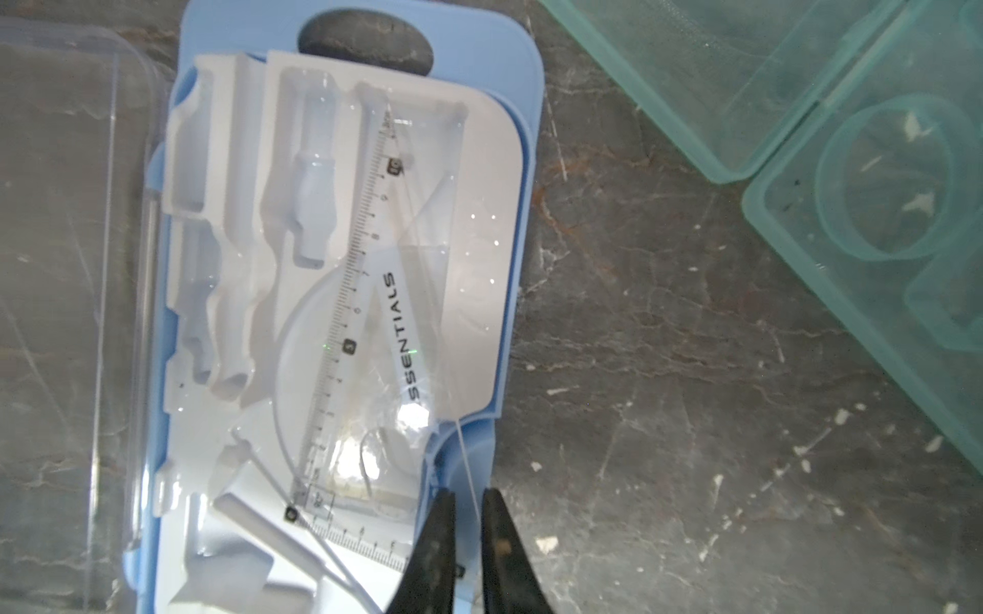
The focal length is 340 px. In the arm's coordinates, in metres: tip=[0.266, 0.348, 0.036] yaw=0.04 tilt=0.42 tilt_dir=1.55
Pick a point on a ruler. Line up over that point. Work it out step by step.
Ruler: at (363, 519)
Spot straight below the gripper: (473, 460)
Offset right in the image ≈ -0.032 m
Offset up in the image ≈ -0.008 m
Image right, in the arm's axes = (cos(yaw), sin(yaw)) = (cos(0.04), sin(0.04)) = (0.999, 0.040)
Image up, in the arm's axes = (-sin(yaw), cos(yaw)) = (-0.040, 0.999)
Move = offset right * image right + offset up * image up = -0.032 * (0.999, 0.040) + (-0.008) * (-0.040, 0.999) = (-0.032, -0.009) m
New position = tip + move = (0.266, 0.348) + (-0.032, -0.009) = (0.234, 0.339) m
Distance to move = sqrt((-0.032)^2 + (-0.009)^2) = 0.033 m
Lined up before the move (within 0.02 m)? 0.033 >= 0.02, so no
